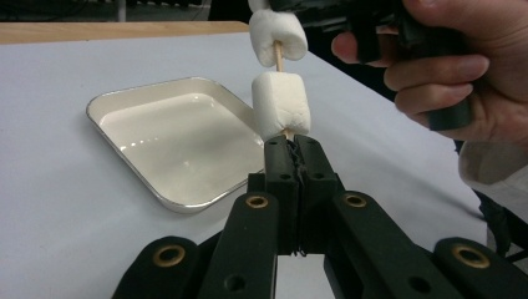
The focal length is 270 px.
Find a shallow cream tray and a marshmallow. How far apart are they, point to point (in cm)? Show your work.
Shallow cream tray: at (177, 125), depth: about 27.6 cm
Marshmallow: at (274, 26), depth: about 14.9 cm
Offset in the image plane: about 10.3 cm
Depth offset = 27.6 - 14.9 = 12.7 cm
Total distance = sqrt(offset in the image plane^2 + depth offset^2) = sqrt(10.3^2 + 12.7^2) = 16.4 cm
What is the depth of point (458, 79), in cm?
16.2
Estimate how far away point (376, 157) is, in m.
0.355
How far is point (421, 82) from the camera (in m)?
0.170
